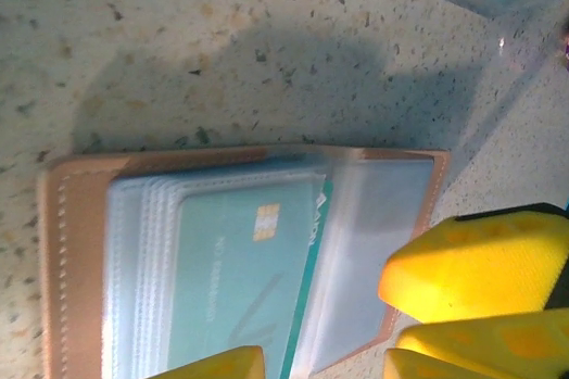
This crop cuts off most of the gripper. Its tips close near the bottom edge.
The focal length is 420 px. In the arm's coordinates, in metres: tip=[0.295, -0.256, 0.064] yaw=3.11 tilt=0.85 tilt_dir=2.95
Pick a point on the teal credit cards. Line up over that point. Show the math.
Teal credit cards: pixel (230, 280)
Spot straight below the gripper: (217, 286)
Error right in the image: about 0.004 m
Error up in the image: about -0.001 m
Image right, in the arm's axes = (cos(yaw), sin(yaw)) = (cos(3.11), sin(3.11)) = (-1.000, 0.032)
Image up, in the arm's axes = (-sin(yaw), cos(yaw)) = (-0.032, -1.000)
Move = error right * image right + error up * image up = 0.004 * (-1.000, 0.032) + (-0.001) * (-0.032, -1.000) = (-0.004, 0.001) m
New position = tip + move = (0.295, -0.256) + (-0.004, 0.001) = (0.291, -0.255) m
Length of the move = sqrt((-0.004)^2 + 0.001^2) = 0.004 m
Already lined up (within 0.02 m)? 0.004 < 0.02, so yes
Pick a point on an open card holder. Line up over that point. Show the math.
Open card holder: pixel (62, 280)
Spot straight below the gripper: (217, 286)
Error right in the image: about -0.032 m
Error up in the image: about 0.019 m
Image right, in the arm's axes = (cos(yaw), sin(yaw)) = (cos(3.11), sin(3.11)) = (-1.000, 0.032)
Image up, in the arm's axes = (-sin(yaw), cos(yaw)) = (-0.032, -1.000)
Move = error right * image right + error up * image up = -0.032 * (-1.000, 0.032) + 0.019 * (-0.032, -1.000) = (0.031, -0.020) m
New position = tip + move = (0.295, -0.256) + (0.031, -0.020) = (0.326, -0.276) m
Length of the move = sqrt(0.031^2 + (-0.020)^2) = 0.037 m
Already lined up (within 0.02 m)? 0.037 >= 0.02, so no
